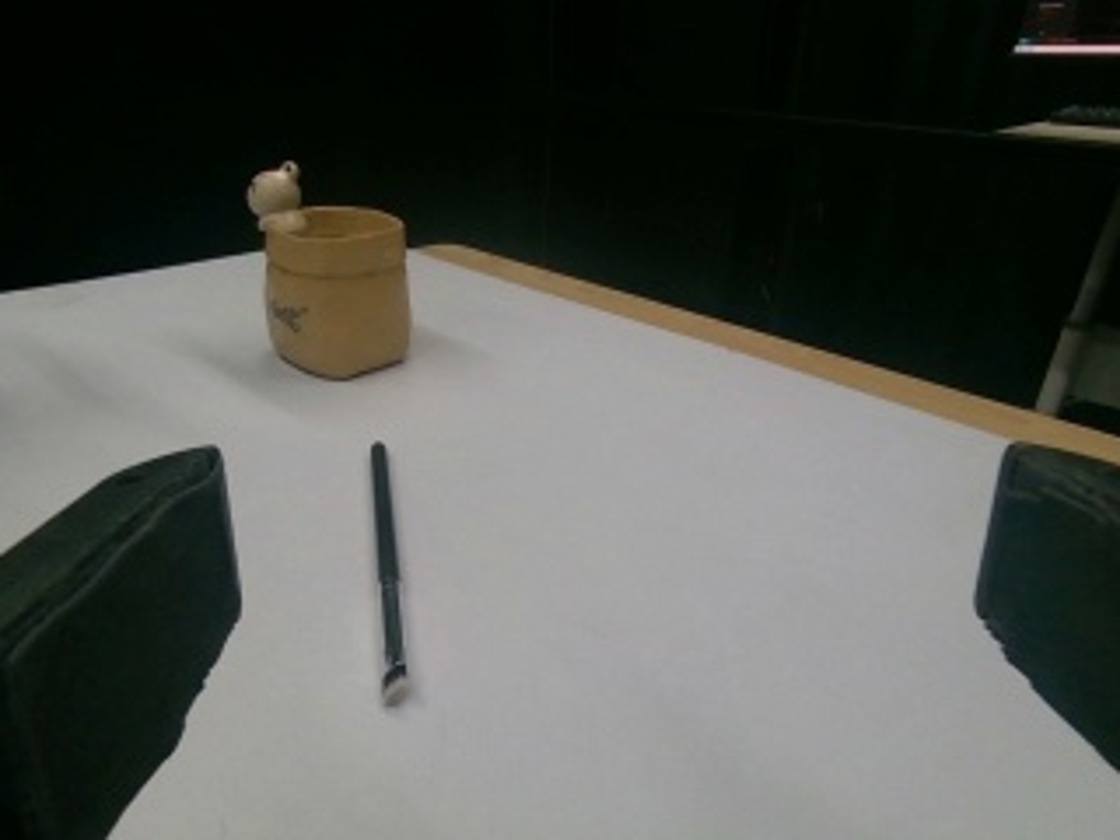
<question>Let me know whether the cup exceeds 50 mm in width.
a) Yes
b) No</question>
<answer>a) Yes</answer>
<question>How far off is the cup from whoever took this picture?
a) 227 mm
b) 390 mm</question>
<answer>b) 390 mm</answer>
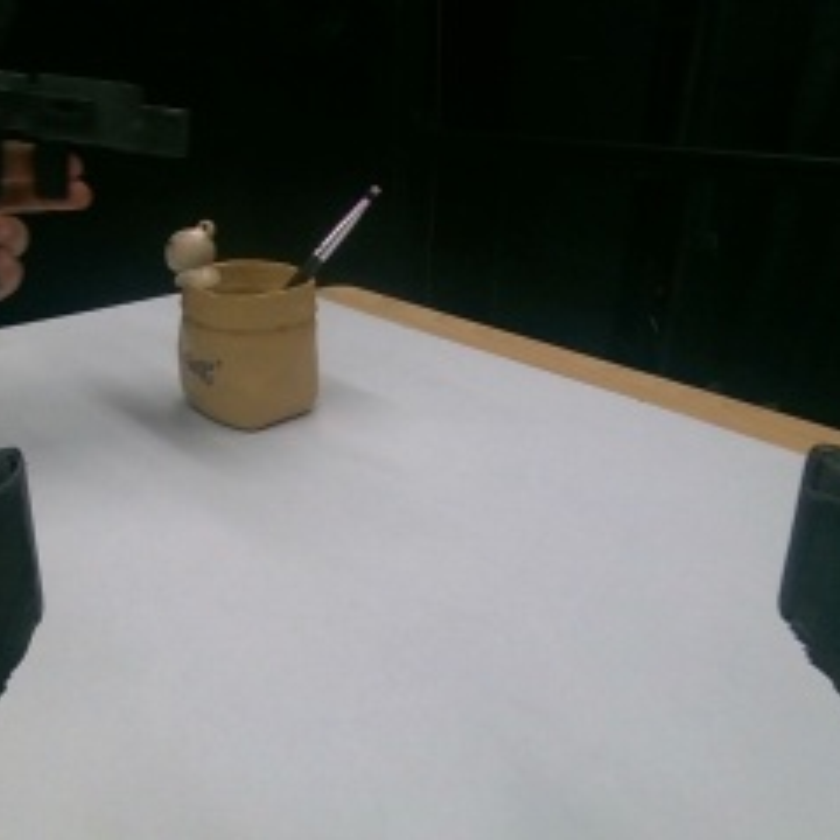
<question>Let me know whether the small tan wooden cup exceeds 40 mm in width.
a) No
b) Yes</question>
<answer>b) Yes</answer>
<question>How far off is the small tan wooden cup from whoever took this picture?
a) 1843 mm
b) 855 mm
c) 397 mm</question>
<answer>c) 397 mm</answer>
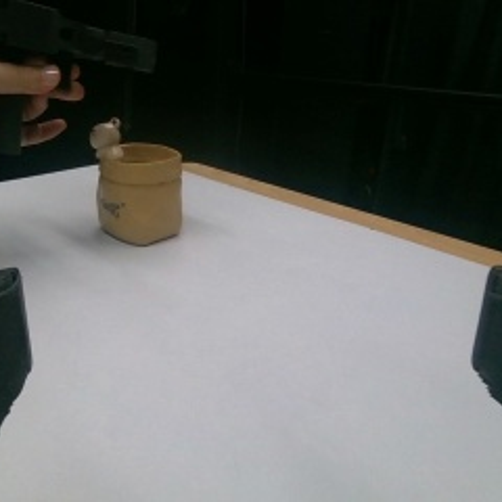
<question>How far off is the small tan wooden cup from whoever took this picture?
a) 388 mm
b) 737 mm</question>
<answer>a) 388 mm</answer>
